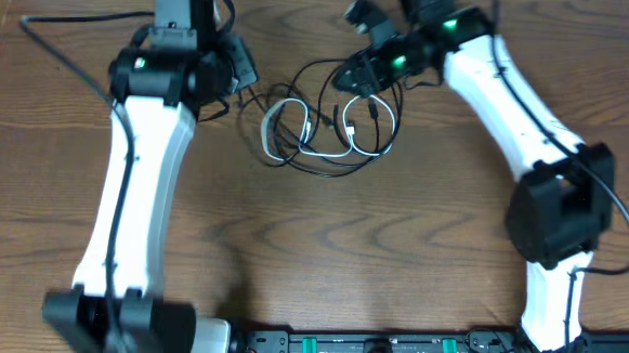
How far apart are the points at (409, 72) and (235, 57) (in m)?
0.251
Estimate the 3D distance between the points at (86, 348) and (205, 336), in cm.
20.5
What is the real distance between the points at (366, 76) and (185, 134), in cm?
33.6
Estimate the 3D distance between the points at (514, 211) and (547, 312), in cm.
16.8
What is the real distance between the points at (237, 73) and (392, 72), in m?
0.229
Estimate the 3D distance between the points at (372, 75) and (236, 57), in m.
0.200
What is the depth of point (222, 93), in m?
0.647
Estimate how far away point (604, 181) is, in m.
0.486
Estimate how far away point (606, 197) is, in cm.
49.8
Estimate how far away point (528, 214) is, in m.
0.500
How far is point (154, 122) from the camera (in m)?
0.447
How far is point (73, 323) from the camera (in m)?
0.394
